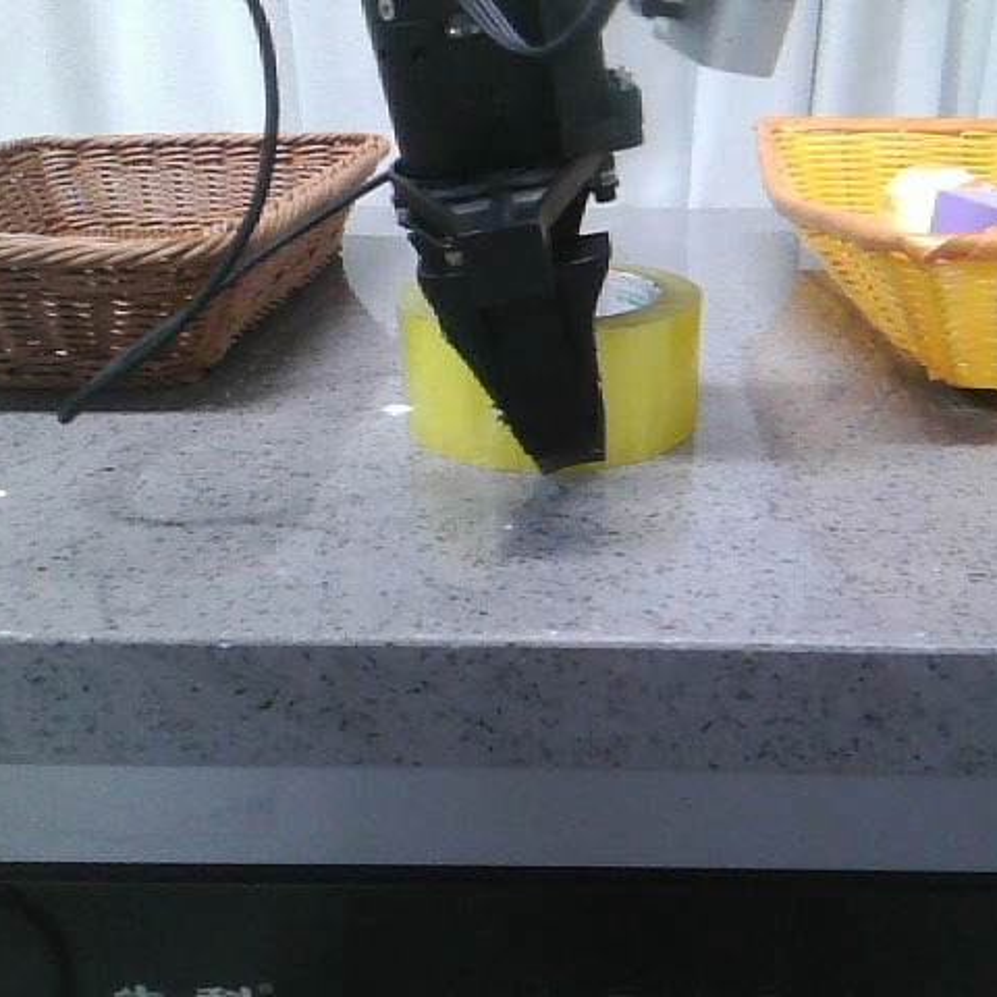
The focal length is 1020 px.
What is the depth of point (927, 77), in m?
0.814
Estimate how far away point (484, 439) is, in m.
0.340
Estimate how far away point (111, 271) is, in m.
0.359
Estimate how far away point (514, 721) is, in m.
0.259
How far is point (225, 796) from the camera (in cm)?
29.3
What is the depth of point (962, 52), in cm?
82.2
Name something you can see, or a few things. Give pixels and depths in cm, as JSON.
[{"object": "round bread roll", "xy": [908, 194], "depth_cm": 58.5}]
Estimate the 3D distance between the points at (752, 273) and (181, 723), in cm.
68.3
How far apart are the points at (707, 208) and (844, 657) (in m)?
0.644
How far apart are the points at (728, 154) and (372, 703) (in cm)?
66.7
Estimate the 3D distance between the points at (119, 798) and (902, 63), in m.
0.776
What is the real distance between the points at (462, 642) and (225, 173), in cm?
52.4
